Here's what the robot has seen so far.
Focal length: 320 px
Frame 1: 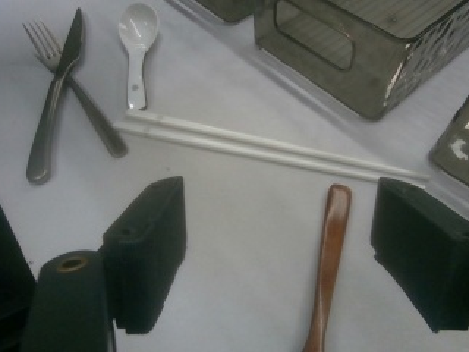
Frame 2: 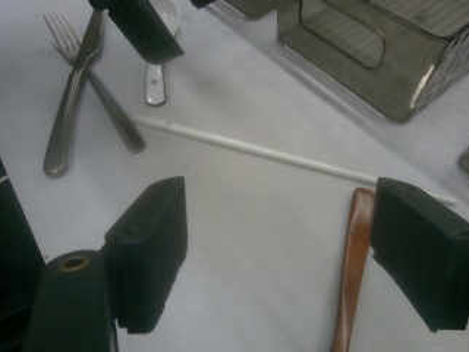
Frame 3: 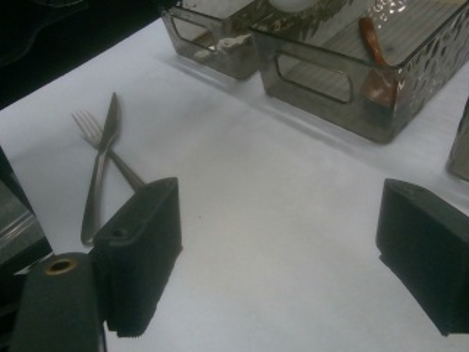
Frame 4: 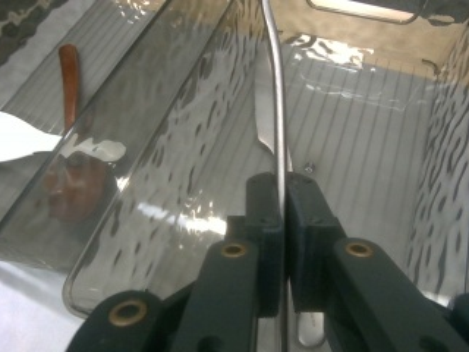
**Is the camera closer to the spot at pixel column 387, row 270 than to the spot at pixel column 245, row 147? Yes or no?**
yes

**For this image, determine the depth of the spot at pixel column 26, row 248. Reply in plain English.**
Along the camera's viewing axis, the spot at pixel column 26, row 248 is 0.171 metres out.

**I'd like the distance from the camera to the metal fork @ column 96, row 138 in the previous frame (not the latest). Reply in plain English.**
The scene depth at the metal fork @ column 96, row 138 in the previous frame (not the latest) is 0.382 metres.

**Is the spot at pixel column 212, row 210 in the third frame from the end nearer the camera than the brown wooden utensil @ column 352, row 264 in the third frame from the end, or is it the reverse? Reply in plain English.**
The nearer to the camera, of the spot at pixel column 212, row 210 in the third frame from the end and the brown wooden utensil @ column 352, row 264 in the third frame from the end, is the brown wooden utensil @ column 352, row 264 in the third frame from the end.

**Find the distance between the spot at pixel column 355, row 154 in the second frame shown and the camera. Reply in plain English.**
Along the camera's viewing axis, the spot at pixel column 355, row 154 in the second frame shown is 0.233 metres out.

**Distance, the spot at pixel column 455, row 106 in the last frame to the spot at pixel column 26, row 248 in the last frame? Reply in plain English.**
The segment joining the spot at pixel column 455, row 106 in the last frame and the spot at pixel column 26, row 248 in the last frame has a length of 0.259 metres.

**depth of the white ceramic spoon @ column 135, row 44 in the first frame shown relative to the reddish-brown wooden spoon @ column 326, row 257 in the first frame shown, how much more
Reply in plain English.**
The camera's distance to the white ceramic spoon @ column 135, row 44 in the first frame shown is greater than its distance to the reddish-brown wooden spoon @ column 326, row 257 in the first frame shown by 0.124 metres.

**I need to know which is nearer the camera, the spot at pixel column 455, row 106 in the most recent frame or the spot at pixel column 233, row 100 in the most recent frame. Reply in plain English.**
From the camera's viewpoint, the closer of the spot at pixel column 455, row 106 in the most recent frame and the spot at pixel column 233, row 100 in the most recent frame is the spot at pixel column 455, row 106 in the most recent frame.

